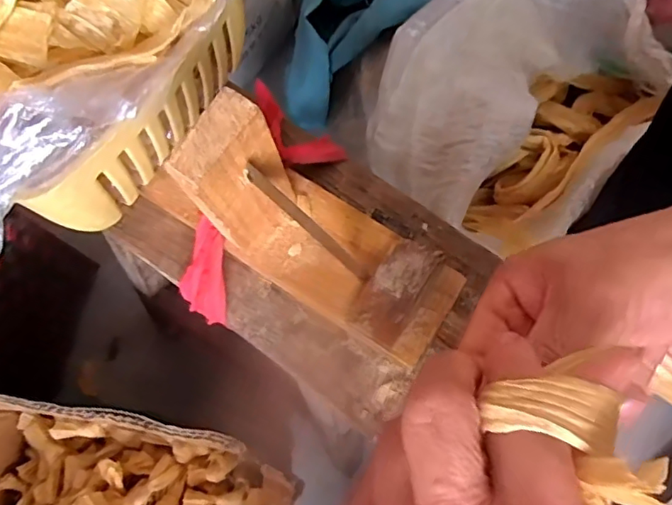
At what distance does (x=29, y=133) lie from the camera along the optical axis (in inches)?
8.93

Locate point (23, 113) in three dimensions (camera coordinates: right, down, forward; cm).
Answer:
(-11.9, -5.3, 21.7)

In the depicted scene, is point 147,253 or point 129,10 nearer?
point 129,10

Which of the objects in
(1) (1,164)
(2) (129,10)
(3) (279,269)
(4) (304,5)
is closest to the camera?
(1) (1,164)

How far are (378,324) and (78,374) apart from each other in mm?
488

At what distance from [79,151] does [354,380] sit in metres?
0.18

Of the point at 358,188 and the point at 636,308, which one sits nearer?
the point at 636,308

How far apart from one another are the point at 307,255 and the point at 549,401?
6.91 inches

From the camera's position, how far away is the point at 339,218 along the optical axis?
32.0cm

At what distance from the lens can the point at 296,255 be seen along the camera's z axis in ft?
1.03

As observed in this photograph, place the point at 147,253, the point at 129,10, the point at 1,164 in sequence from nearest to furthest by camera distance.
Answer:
1. the point at 1,164
2. the point at 129,10
3. the point at 147,253

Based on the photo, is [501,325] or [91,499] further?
[91,499]

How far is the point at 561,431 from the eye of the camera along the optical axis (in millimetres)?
159

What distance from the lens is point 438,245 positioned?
337 millimetres

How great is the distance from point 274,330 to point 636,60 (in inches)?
16.85

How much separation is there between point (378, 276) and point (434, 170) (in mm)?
158

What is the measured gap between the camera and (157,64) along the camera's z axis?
25.3cm

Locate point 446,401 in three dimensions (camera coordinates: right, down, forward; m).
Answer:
(0.032, 0.043, 0.162)

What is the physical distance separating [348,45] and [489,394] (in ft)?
1.73

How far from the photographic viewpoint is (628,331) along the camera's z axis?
0.652ft

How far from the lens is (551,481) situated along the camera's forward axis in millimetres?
151

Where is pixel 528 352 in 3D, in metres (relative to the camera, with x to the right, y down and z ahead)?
(0.064, 0.033, 0.188)

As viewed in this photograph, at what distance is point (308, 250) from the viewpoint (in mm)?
316
